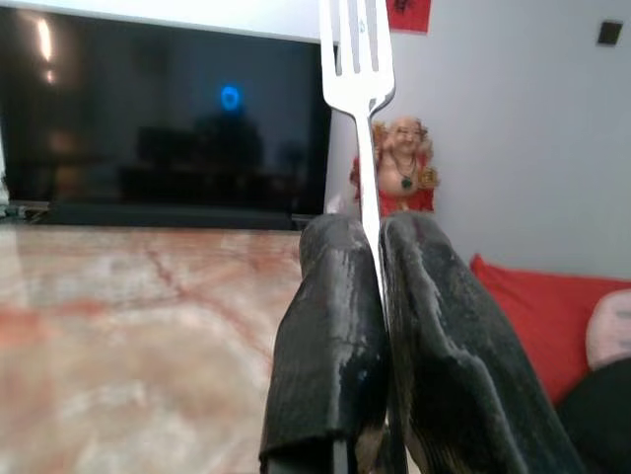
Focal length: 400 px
1. Find the distance between the fork at (362, 90) and the camera. Measure in mm. Tell me briefly.
About 120 mm from the camera.
2. Distance from camera: which is greater, the point at (565, 328) or the point at (59, 301)? Answer in a sentence.
The more distant is the point at (565, 328).
3. Where along the depth axis is the point at (156, 339), counting from the camera? Measure in mm. Tell me briefly.
Somewhere near 422 mm.
4. Identify the one closer to the camera: the point at (88, 361) or the point at (169, 316). Answer in a sentence.
The point at (88, 361) sits closer.
5. Which is farther away in this picture, the point at (186, 329) or the point at (349, 256)? Answer in a sentence.
The point at (186, 329) sits farther back.
6. How far does the fork at (362, 90) sit from the point at (186, 329)? Measure in mm. Tell me briefly.
Around 394 mm, point to point.
